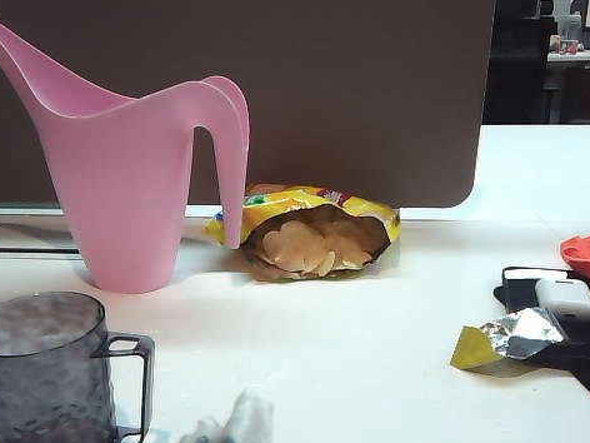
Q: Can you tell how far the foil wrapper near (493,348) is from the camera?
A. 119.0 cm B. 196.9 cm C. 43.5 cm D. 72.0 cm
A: C
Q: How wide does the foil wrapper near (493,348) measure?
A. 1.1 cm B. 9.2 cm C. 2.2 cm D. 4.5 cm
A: D
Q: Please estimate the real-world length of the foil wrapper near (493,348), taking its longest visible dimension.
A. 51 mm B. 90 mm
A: B
